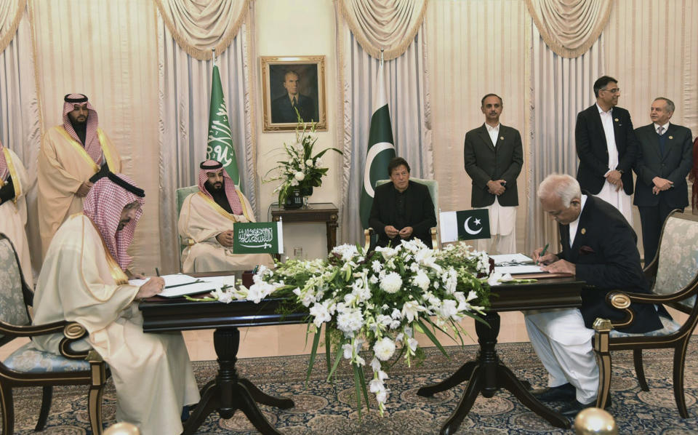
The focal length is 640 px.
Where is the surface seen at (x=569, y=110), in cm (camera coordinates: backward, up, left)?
(-727, 122, -253)

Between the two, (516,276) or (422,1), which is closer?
(516,276)

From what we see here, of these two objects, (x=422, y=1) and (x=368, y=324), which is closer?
(x=368, y=324)

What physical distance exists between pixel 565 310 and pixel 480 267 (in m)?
0.62

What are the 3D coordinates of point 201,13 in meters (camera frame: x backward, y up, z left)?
(-6.70, 2.15, 1.56)

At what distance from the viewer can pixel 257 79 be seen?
701cm

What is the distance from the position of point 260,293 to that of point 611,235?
5.79 feet

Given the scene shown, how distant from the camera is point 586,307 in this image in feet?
10.3

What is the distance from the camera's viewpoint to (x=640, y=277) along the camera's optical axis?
3.08 meters

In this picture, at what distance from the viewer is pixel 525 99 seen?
7234mm

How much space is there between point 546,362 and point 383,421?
0.95m

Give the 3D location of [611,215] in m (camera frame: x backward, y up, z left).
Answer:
(-3.19, 0.01, -1.32)

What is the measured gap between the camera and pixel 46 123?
671 cm

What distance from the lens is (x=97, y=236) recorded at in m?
2.97

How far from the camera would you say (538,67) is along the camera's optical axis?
7.15m

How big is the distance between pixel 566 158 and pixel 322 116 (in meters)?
2.83

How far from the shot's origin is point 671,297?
304 centimetres

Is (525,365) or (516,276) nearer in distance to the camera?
(516,276)

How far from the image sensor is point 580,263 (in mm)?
3244

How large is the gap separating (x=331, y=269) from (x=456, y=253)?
2.41ft

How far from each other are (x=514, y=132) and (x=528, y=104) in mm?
1245

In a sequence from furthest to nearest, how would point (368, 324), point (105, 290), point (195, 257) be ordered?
1. point (195, 257)
2. point (105, 290)
3. point (368, 324)

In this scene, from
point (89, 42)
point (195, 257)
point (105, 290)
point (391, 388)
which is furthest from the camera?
point (89, 42)
